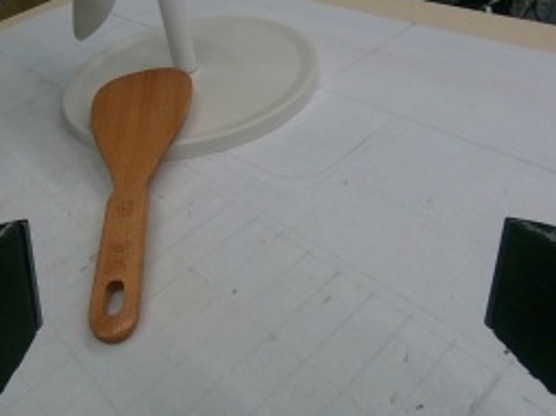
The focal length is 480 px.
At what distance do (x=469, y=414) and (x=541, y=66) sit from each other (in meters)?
0.28

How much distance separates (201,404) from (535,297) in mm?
143

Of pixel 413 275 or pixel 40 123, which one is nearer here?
pixel 413 275

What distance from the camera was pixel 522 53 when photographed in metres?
0.38

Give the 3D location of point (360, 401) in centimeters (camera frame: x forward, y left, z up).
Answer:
(19.0, -3.2, -7.6)

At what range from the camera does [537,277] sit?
8.6 centimetres

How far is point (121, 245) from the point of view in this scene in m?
0.24

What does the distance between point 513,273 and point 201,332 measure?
0.15m

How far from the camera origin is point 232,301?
227mm

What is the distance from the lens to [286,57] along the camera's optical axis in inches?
15.11

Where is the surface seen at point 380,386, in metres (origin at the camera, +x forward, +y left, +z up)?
(0.195, -0.040, -0.071)

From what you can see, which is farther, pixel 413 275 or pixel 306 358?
pixel 413 275

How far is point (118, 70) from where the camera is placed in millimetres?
396

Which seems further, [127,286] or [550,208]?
[550,208]

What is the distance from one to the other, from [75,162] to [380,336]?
0.768 feet

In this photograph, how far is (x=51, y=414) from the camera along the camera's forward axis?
18.8cm

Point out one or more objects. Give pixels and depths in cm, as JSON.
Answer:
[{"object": "wooden spatula", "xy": [134, 162], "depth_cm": 28.6}]

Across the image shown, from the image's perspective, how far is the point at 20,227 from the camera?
0.08m
